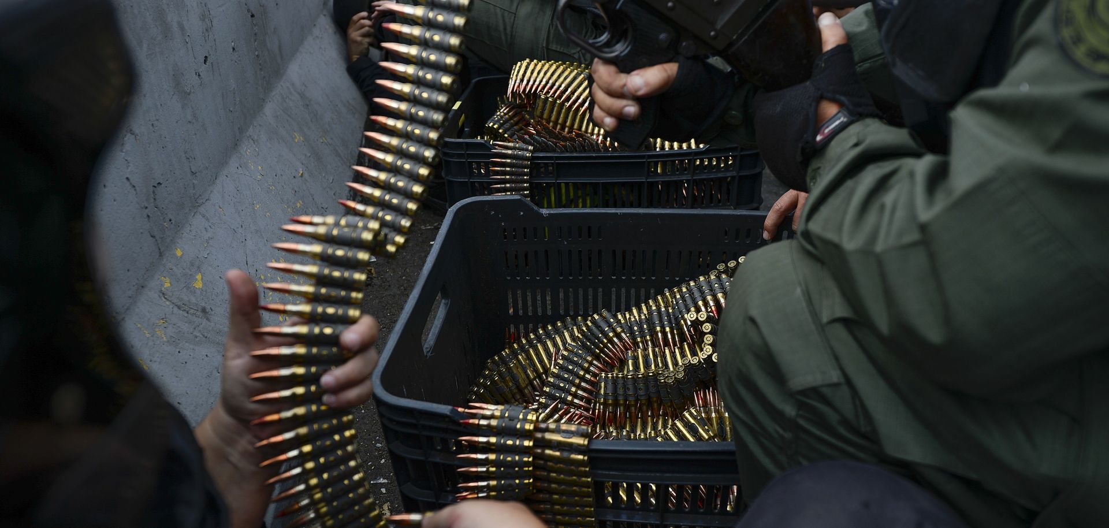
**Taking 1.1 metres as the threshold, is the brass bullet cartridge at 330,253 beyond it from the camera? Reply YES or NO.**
NO.

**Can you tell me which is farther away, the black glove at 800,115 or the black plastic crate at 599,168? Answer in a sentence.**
In this photo, of the black glove at 800,115 and the black plastic crate at 599,168, the more distant one is the black plastic crate.

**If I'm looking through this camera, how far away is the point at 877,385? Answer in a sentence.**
Relative to the camera, the point at 877,385 sits at a depth of 64.4 centimetres.

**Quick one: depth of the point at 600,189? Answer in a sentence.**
Relative to the camera, the point at 600,189 sits at a depth of 112.5 centimetres.

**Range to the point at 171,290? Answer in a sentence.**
Relative to the camera, the point at 171,290 sits at a depth of 96.0 centimetres.

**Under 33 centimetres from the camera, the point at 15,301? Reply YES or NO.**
NO.

